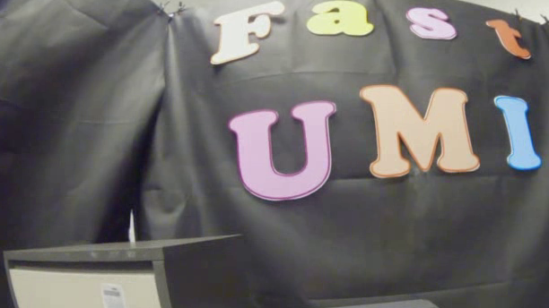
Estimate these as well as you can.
Operator: So how far away from us is the spot at pixel [526, 132] in this picture?
Robot: 66.4 cm
Operator: So how far away from us is the spot at pixel [331, 73] in this picture?
Robot: 81.5 cm
Operator: So how far away from us is the spot at pixel [235, 178] in this picture?
Robot: 78.5 cm
Operator: So how far away from us is the spot at pixel [464, 175] in this picture?
Robot: 65.9 cm
Operator: So how far away from us is the spot at pixel [283, 77] in this picture?
Robot: 84.1 cm
Operator: So how far away from us is the spot at pixel [230, 41] in this picture?
Robot: 94.4 cm
